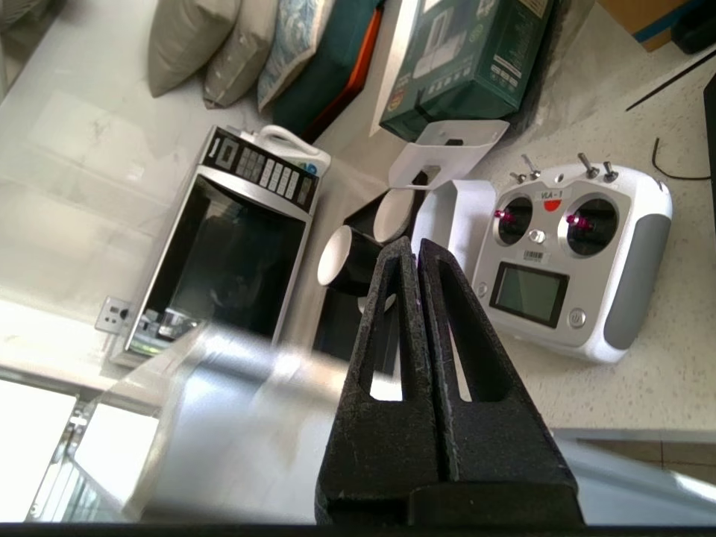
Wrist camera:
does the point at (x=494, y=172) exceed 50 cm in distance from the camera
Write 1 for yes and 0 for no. 1
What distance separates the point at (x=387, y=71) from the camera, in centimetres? Maybe 120.4 cm.
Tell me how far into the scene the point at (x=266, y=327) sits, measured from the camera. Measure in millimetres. I'd say 1090 mm.
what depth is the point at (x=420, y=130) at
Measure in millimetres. Approximately 765 mm.
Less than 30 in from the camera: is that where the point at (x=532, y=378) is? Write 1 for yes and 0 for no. 1
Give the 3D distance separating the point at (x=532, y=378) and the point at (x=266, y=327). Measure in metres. roughly 0.749 m
